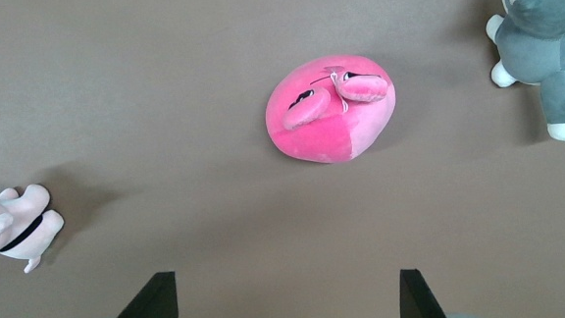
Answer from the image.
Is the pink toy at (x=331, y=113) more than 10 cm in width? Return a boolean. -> True
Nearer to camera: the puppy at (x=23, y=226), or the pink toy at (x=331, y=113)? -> The pink toy.
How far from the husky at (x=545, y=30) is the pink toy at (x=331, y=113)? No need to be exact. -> 30 cm.
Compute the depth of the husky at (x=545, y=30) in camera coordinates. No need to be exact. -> 48 cm.
